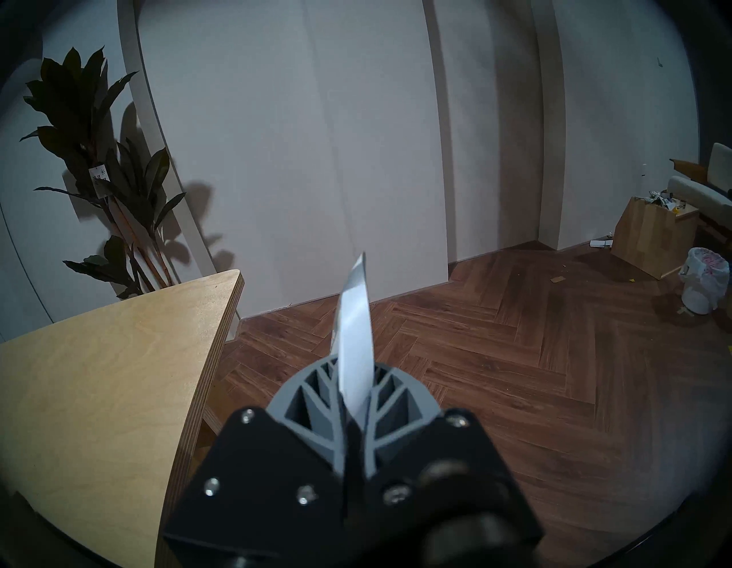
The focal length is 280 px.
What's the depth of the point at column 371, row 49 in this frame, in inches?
41.3 inches
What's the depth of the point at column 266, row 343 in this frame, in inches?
57.0 inches
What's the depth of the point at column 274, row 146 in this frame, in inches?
51.8 inches
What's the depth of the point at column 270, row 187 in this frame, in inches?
55.1 inches
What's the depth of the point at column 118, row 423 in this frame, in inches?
6.9 inches
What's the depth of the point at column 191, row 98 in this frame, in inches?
45.0 inches
